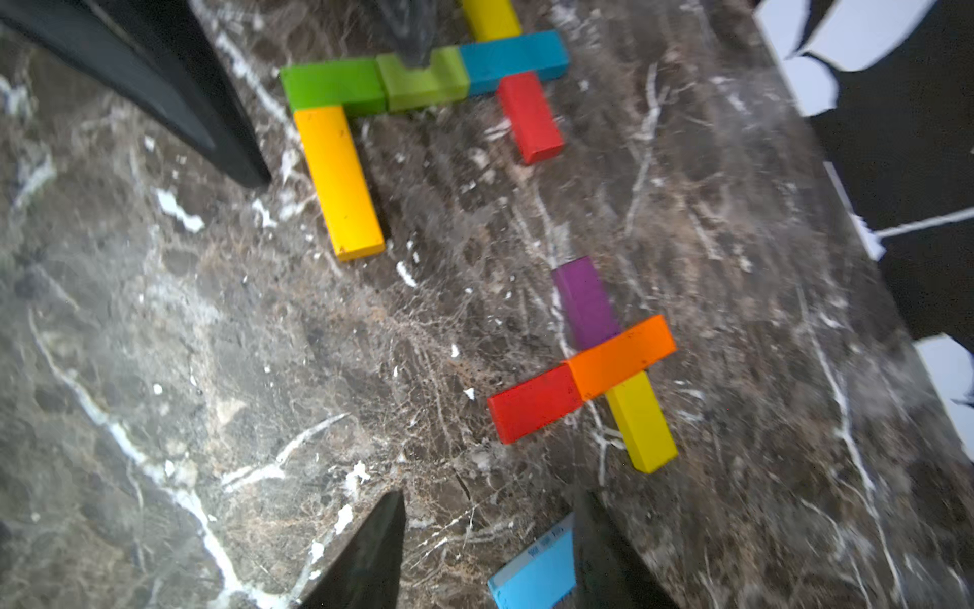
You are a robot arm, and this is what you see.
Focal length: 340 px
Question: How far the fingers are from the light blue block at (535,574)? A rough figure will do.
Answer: About 15 centimeters from the light blue block at (535,574).

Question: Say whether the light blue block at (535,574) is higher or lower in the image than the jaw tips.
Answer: In the image, the light blue block at (535,574) appears lower than the jaw tips.

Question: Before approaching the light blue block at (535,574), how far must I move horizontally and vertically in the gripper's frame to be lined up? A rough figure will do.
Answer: The sideways and vertical offset from the gripper's axis to the light blue block at (535,574) is 3 centimeters right and 14 centimeters down.

